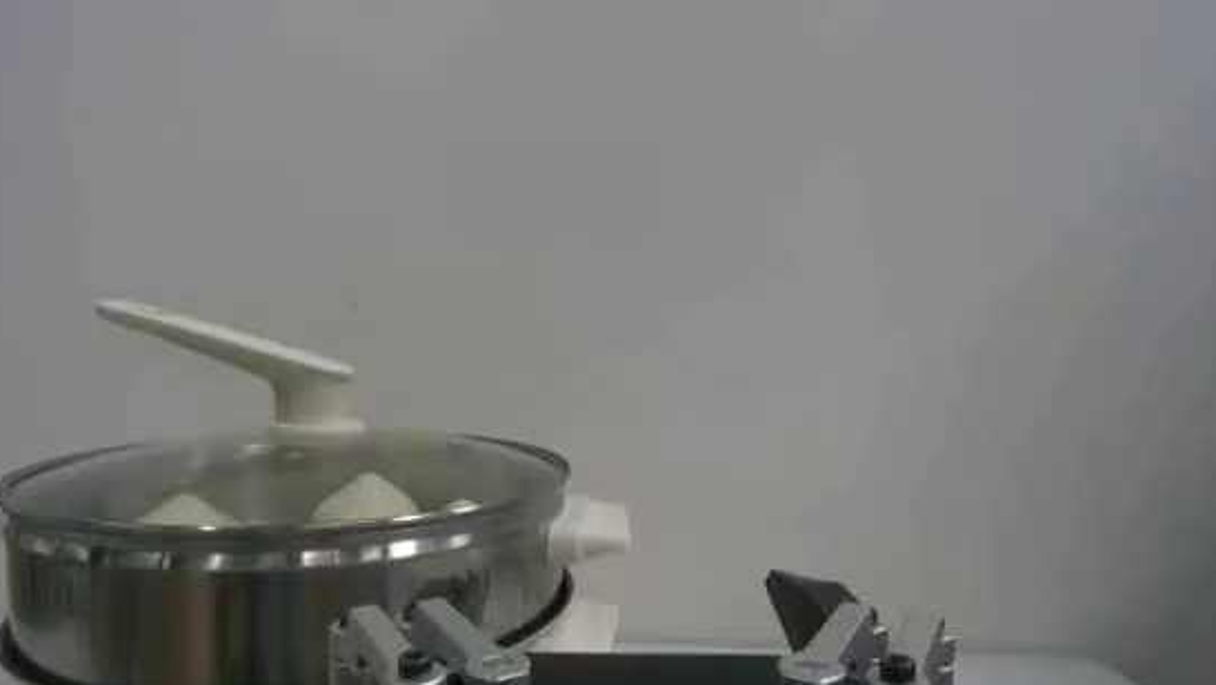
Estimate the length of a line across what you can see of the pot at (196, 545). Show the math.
Actual size: about 27.9 cm
Edge pixels: (18, 469), (528, 627)
Apparent size = sqrt((528 - 18)^2 + (627 - 469)^2) = 534 px
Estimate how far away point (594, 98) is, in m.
0.666
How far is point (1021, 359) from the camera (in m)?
0.680
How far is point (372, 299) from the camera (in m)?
0.696
